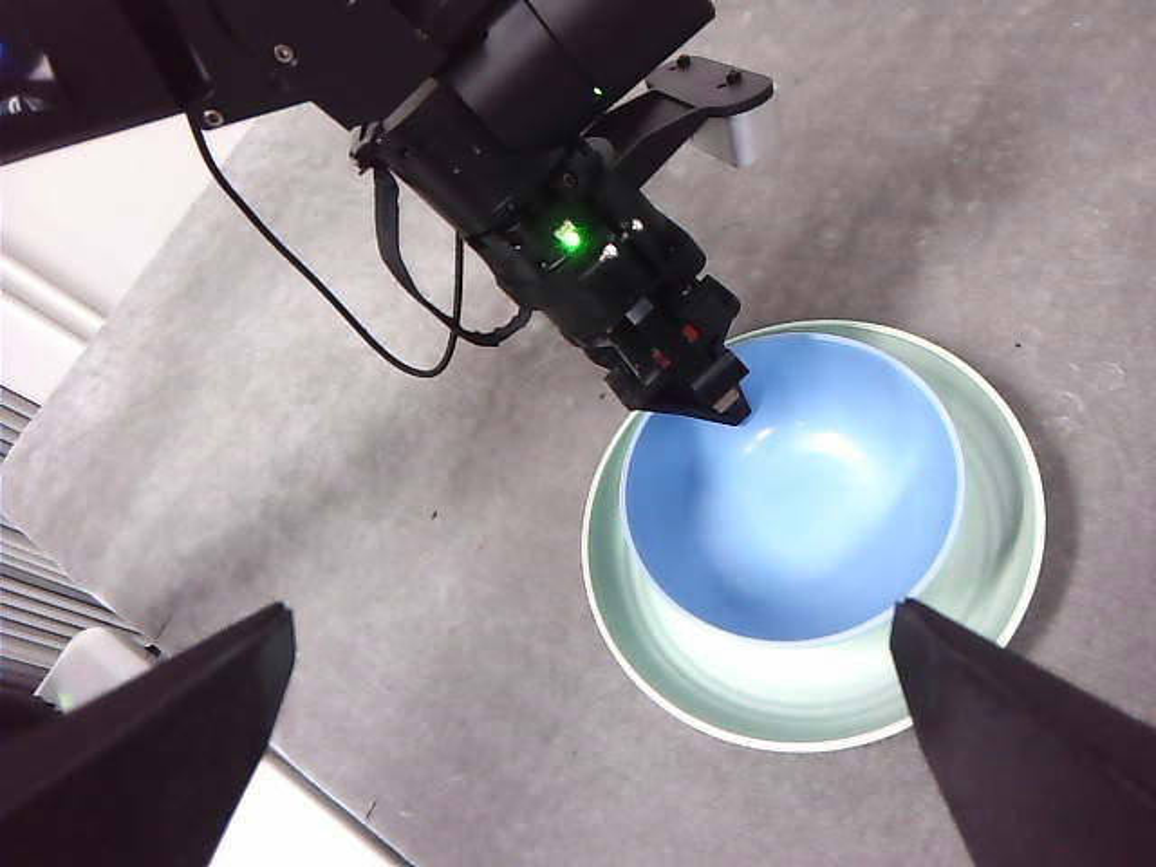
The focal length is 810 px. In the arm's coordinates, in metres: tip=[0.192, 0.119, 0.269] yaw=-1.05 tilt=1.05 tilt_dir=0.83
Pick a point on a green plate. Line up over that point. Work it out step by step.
Green plate: at (808, 696)
Where the gripper would land: (900, 848)
Error right in the image ≈ -0.023 m
Error up in the image ≈ 0.057 m
Image right, in the arm's axes = (cos(yaw), sin(yaw)) = (cos(-1.05), sin(-1.05)) = (0.498, -0.867)
Image up, in the arm's axes = (-sin(yaw), cos(yaw)) = (0.867, 0.498)
Move = error right × image right + error up × image up = -0.023 × (0.498, -0.867) + 0.057 × (0.867, 0.498) = (0.038, 0.048) m
Goal = tip + move = (0.192, 0.119) + (0.038, 0.048) = (0.230, 0.167) m
Distance to move = √(0.038² + 0.048²) = 0.061 m
Already lined up (within 0.02 m)? 0.061 ≥ 0.02, so no
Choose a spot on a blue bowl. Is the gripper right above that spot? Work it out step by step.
Blue bowl: at (784, 524)
Where the gripper would land: (900, 848)
Error right in the image ≈ -0.019 m
Error up in the image ≈ 0.131 m
Image right, in the arm's axes = (cos(yaw), sin(yaw)) = (cos(-1.05), sin(-1.05)) = (0.498, -0.867)
Image up, in the arm's axes = (-sin(yaw), cos(yaw)) = (0.867, 0.498)
Move = error right × image right + error up × image up = -0.019 × (0.498, -0.867) + 0.131 × (0.867, 0.498) = (0.104, 0.082) m
Goal = tip + move = (0.192, 0.119) + (0.104, 0.082) = (0.296, 0.201) m
Distance to move = √(0.104² + 0.082²) = 0.132 m
Lined up (within 0.02 m)? 0.132 ≥ 0.02, so no
